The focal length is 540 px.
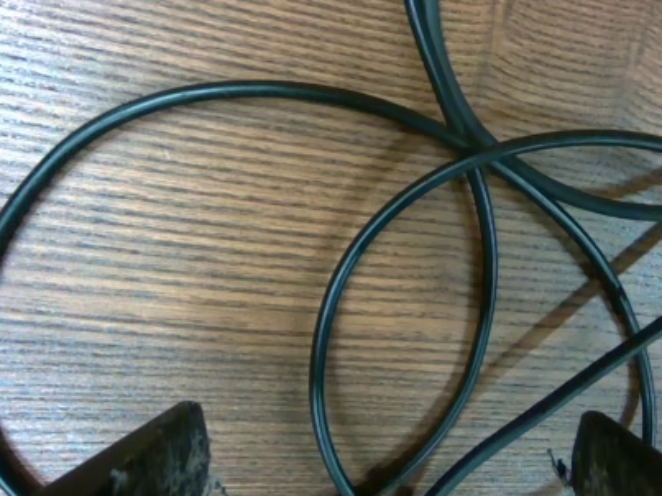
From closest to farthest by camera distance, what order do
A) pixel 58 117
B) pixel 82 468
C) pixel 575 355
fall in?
pixel 82 468 < pixel 58 117 < pixel 575 355

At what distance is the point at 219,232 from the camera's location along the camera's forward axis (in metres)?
0.120

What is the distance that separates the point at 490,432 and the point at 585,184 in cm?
7.0

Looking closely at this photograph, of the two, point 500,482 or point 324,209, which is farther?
point 500,482

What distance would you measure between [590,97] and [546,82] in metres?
0.012

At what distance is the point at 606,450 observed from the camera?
3.20 inches

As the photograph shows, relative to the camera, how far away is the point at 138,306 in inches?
4.78

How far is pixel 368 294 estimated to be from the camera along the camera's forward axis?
12.6 cm

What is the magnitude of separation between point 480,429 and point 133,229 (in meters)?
0.098

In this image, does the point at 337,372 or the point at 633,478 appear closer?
the point at 633,478

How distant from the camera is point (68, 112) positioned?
11.2 cm

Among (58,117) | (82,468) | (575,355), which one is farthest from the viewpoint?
(575,355)

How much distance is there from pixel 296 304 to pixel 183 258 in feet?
0.087

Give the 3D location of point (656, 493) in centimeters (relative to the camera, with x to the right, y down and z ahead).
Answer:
(4.3, 3.3, 6.6)

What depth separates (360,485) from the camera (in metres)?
0.137

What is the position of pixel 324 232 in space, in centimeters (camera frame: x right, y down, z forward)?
(-0.1, -0.4, 12.2)

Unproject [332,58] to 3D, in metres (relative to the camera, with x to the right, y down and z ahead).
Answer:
(0.001, -0.040, 0.114)

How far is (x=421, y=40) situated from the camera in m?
0.113

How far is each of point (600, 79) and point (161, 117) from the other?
0.329 feet

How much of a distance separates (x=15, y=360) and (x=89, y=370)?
0.57 inches

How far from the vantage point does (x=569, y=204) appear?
0.416 ft

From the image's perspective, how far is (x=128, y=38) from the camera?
4.33 inches
